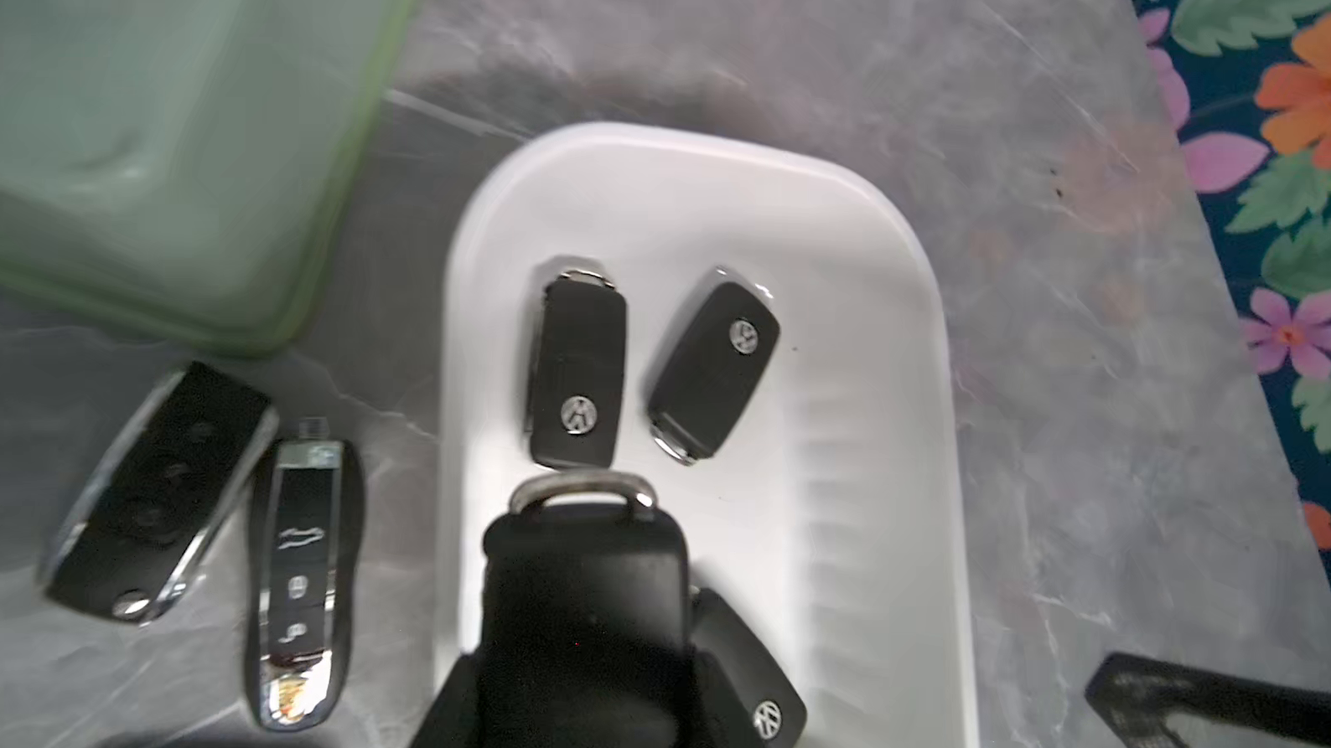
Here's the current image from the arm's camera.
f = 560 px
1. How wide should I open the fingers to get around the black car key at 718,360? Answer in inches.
1.3 in
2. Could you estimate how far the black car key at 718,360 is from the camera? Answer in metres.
0.213 m
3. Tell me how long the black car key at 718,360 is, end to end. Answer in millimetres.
67 mm
